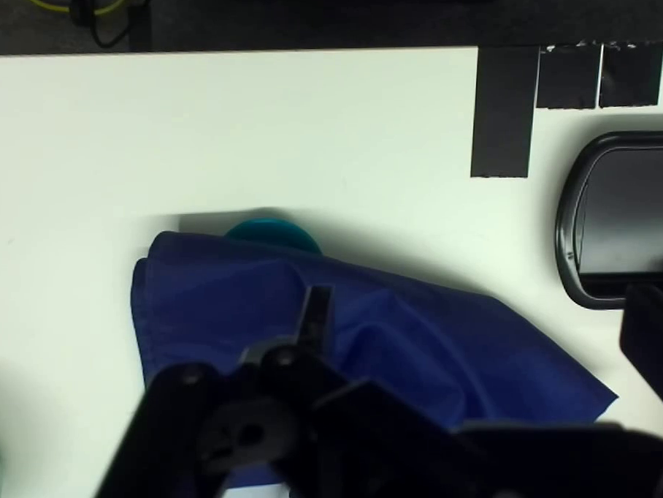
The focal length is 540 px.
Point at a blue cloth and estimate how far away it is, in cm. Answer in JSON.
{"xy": [433, 339], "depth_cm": 43.7}
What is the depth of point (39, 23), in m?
1.141
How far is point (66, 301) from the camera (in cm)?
49.6
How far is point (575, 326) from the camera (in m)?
0.508
